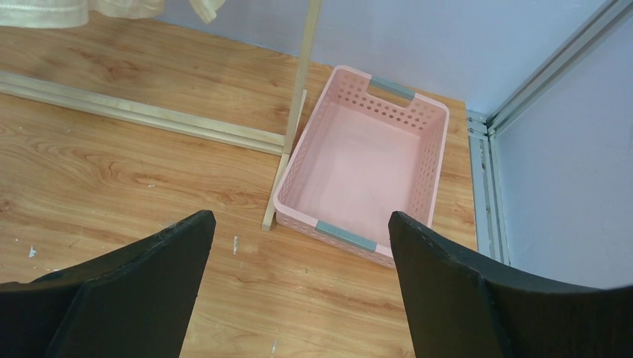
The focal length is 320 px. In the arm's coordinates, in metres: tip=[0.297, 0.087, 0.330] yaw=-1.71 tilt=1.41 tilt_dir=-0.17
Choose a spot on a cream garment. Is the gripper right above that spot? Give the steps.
Cream garment: pixel (45, 14)
Where the gripper would land: (269, 315)
Gap right in the picture ≈ -0.211 m
Gap up in the picture ≈ 0.192 m
Picture right, in the arm's axes = (cos(yaw), sin(yaw)) = (cos(-1.71), sin(-1.71)) = (-0.139, -0.990)
Picture up, in the arm's axes = (-sin(yaw), cos(yaw)) = (0.990, -0.139)
Move = gap right × picture right + gap up × picture up = -0.211 × (-0.139, -0.990) + 0.192 × (0.990, -0.139) = (0.219, 0.182) m
Target = tip + move = (0.297, 0.087) + (0.219, 0.182) = (0.516, 0.269) m
Length of the move = √(0.219² + 0.182²) = 0.285 m
Lined up (within 0.02 m)? 0.285 ≥ 0.02, so no
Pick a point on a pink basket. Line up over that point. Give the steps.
Pink basket: pixel (361, 174)
Where the gripper would land: (269, 315)
Gap right in the picture ≈ 0.139 m
Gap up in the picture ≈ 0.224 m
Picture right, in the arm's axes = (cos(yaw), sin(yaw)) = (cos(-1.71), sin(-1.71)) = (-0.139, -0.990)
Picture up, in the arm's axes = (-sin(yaw), cos(yaw)) = (0.990, -0.139)
Move = gap right × picture right + gap up × picture up = 0.139 × (-0.139, -0.990) + 0.224 × (0.990, -0.139) = (0.202, -0.169) m
Target = tip + move = (0.297, 0.087) + (0.202, -0.169) = (0.499, -0.082) m
Length of the move = √(0.202² + (-0.169)²) = 0.263 m
Lined up before the move (within 0.02 m)? 0.263 ≥ 0.02, so no
